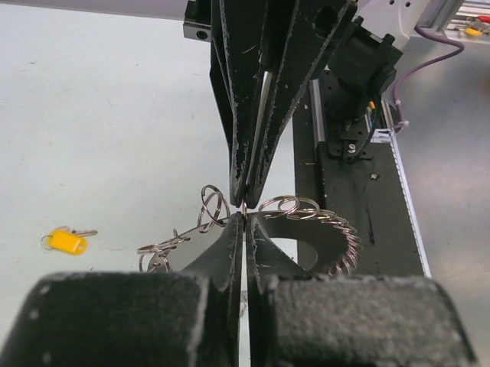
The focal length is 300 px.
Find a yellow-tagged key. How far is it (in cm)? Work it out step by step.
Position in the image: (63, 241)
Edge pixels: (49, 236), (86, 248)
Span in pixels = √((86 - 49)² + (248 - 236)²) = 39 px
Physical span ≈ 4.7 cm
Depth = focal length · physical span / span in pixels = 300 · 4.7 / 39 = 36.2 cm
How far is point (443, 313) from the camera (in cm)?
3.2
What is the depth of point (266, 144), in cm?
13.3
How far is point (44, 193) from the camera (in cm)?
40.6
